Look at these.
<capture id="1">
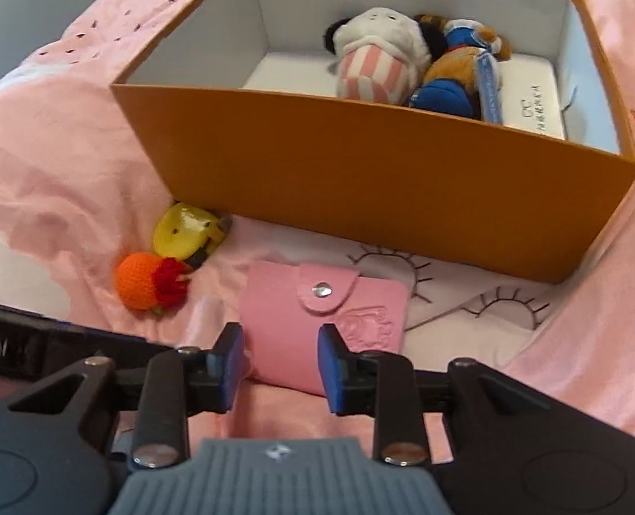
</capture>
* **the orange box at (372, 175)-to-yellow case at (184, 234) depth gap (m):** 0.083
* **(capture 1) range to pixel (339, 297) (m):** 0.250
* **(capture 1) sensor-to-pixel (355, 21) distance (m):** 0.309
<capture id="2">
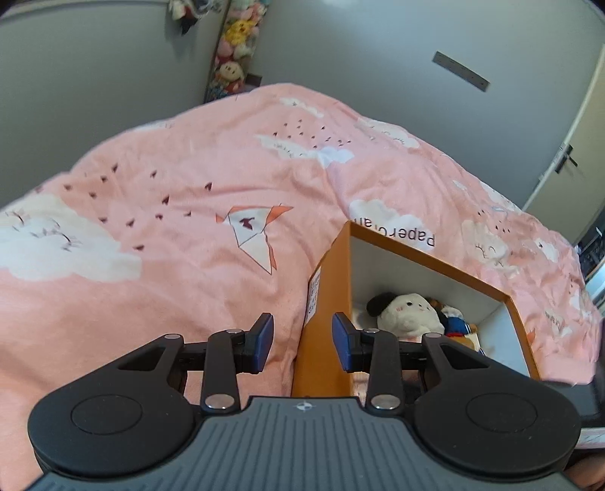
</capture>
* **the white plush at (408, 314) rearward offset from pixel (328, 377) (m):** 0.122
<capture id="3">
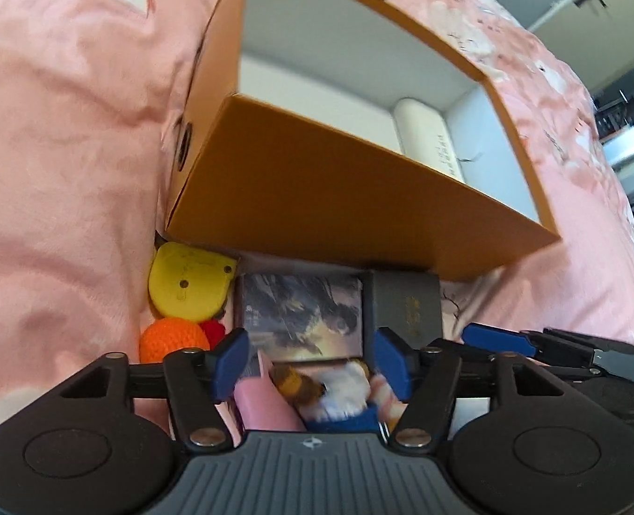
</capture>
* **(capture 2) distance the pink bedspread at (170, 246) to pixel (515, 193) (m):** 2.334
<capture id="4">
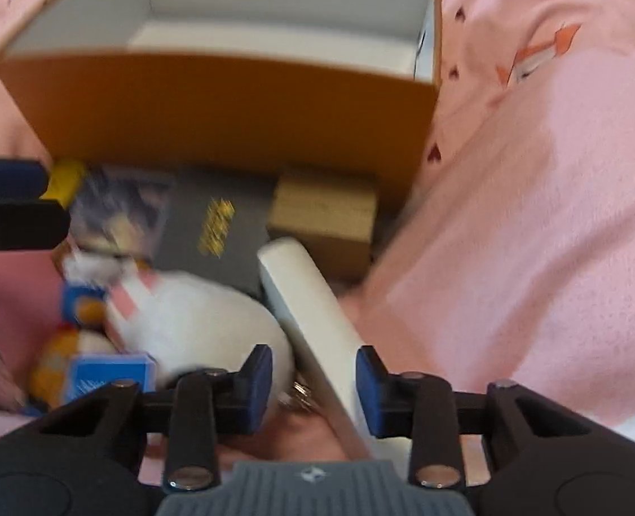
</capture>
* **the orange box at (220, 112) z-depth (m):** 0.227
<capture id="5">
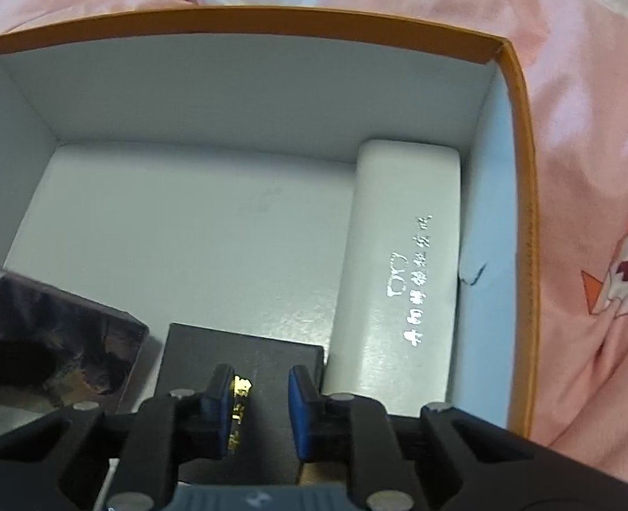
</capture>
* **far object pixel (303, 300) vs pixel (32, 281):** pixel (303, 300)
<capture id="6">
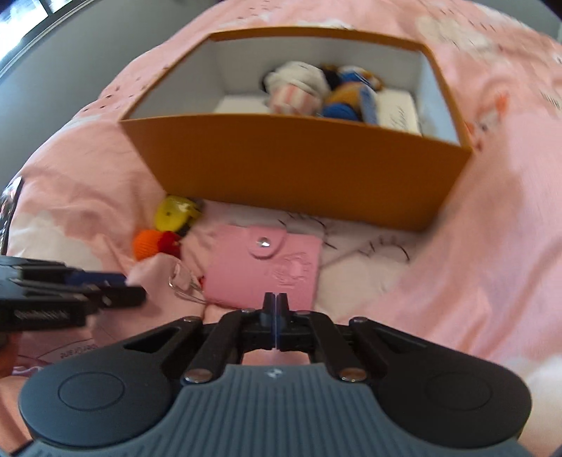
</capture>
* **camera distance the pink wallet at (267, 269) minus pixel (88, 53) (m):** -0.625
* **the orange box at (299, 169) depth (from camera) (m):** 0.207
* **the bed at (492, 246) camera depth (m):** 0.152
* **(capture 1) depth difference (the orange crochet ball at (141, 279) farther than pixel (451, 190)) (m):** 0.064
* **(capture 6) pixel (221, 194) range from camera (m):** 0.268
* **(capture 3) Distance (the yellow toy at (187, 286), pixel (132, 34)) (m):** 0.191
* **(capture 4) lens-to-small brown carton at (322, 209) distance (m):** 0.237
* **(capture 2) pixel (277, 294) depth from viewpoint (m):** 0.294
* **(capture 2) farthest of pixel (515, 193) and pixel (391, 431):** pixel (515, 193)
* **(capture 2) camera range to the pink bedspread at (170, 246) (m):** 0.282
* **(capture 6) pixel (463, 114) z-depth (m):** 0.243
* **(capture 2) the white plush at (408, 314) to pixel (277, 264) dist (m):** 0.163
